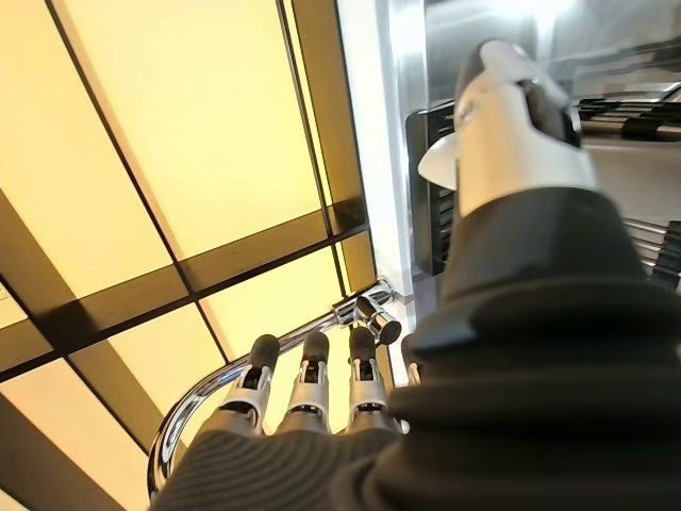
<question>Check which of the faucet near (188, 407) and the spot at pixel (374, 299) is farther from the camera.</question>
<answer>the spot at pixel (374, 299)</answer>
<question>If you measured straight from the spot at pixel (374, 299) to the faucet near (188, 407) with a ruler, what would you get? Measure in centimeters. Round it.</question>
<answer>28 centimetres</answer>
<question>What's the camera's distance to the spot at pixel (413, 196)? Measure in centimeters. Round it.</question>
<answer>42 centimetres</answer>
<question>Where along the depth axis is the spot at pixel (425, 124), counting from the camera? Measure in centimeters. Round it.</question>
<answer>35 centimetres</answer>
